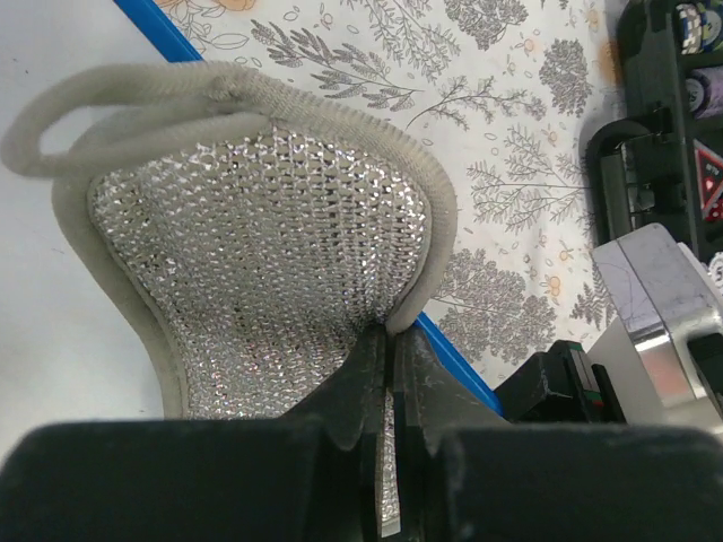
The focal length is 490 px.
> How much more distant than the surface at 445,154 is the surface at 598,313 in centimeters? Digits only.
7.2
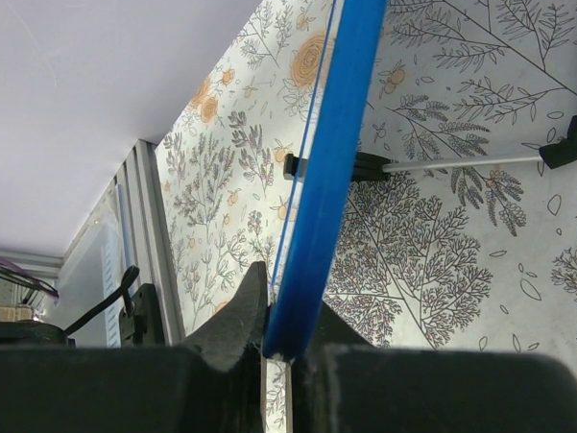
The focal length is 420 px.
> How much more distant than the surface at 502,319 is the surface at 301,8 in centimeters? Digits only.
16.1
